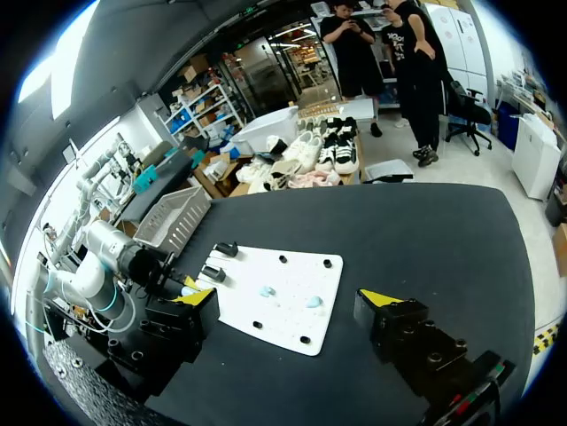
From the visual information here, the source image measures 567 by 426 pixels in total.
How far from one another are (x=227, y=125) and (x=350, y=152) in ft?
10.82

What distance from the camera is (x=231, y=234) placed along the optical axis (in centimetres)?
44.5

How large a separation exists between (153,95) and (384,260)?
6008 millimetres

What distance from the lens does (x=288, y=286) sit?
0.29 m

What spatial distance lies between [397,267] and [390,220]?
9.3cm

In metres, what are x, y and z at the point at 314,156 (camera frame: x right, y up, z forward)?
(0.144, 0.348, 0.935)

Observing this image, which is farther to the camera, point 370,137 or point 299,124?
point 370,137

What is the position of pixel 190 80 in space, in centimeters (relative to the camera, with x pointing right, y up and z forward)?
(-190.7, 278.8, 249.0)

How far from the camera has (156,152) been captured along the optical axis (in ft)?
9.32

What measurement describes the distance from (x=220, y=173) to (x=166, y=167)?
0.61 meters

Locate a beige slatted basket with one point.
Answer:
(173, 218)

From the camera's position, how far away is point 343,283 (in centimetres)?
26.2

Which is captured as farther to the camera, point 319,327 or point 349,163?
point 349,163

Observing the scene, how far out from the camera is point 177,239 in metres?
0.48

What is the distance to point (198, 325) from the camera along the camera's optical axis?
0.232ft

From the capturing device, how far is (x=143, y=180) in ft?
5.64

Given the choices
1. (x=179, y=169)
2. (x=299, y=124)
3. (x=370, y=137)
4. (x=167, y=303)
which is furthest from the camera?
(x=370, y=137)

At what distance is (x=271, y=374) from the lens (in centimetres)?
20.3
